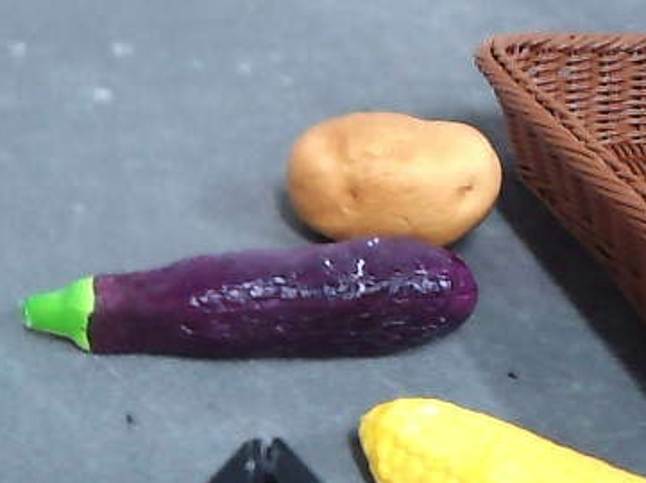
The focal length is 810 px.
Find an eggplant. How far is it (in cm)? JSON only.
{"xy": [364, 296], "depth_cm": 29.4}
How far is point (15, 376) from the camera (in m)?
0.288
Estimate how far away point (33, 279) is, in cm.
33.3
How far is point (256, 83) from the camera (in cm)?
51.6
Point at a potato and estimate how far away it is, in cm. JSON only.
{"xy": [367, 174], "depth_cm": 34.2}
